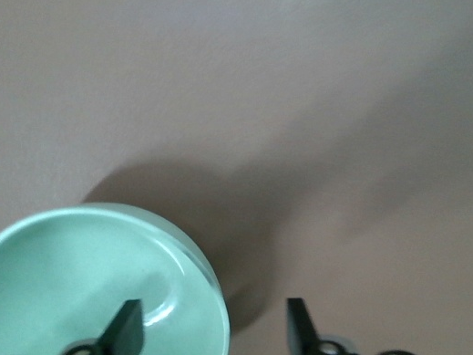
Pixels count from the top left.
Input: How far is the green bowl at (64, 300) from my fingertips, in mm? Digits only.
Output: 104
